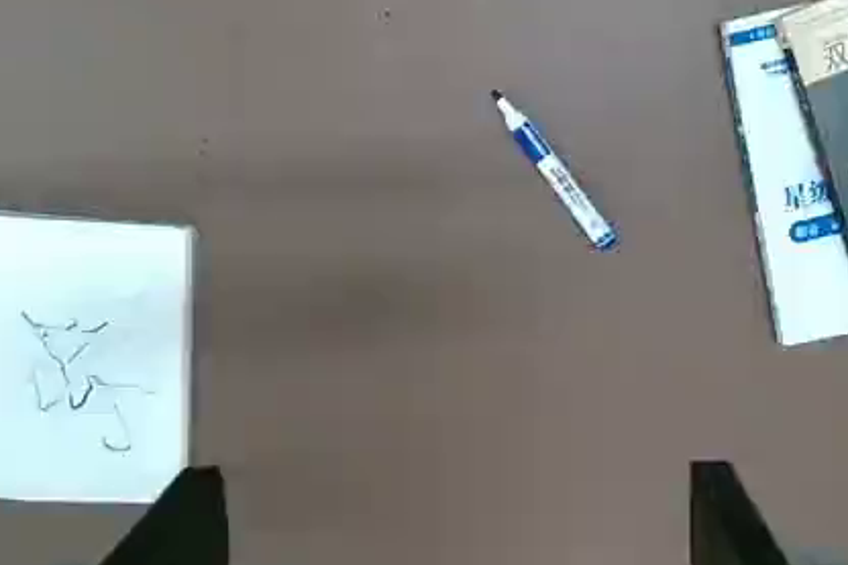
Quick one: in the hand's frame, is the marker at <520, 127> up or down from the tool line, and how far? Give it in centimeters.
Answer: up: 5.3 centimeters
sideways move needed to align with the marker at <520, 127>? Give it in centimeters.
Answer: right: 1.6 centimeters
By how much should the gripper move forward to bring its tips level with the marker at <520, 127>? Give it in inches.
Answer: 15.8 inches
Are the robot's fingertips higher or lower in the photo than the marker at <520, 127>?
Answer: lower
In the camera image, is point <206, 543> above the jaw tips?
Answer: no
